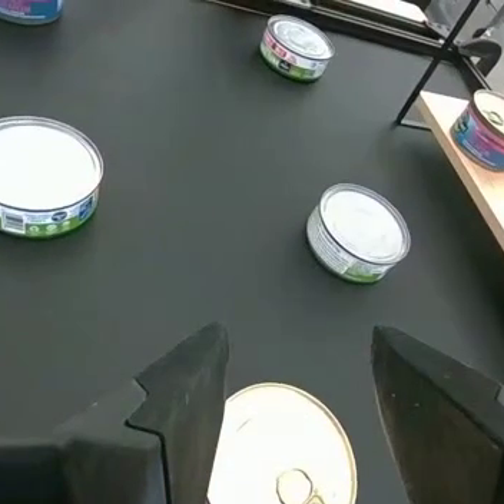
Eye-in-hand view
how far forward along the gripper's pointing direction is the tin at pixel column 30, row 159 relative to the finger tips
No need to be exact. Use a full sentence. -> The tin at pixel column 30, row 159 lies ahead of the gripper tips, along the gripper axis, by 21 centimetres.
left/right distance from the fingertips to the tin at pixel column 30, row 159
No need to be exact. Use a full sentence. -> Measured sideways from the fingers, the position of the tin at pixel column 30, row 159 is 17 centimetres left.
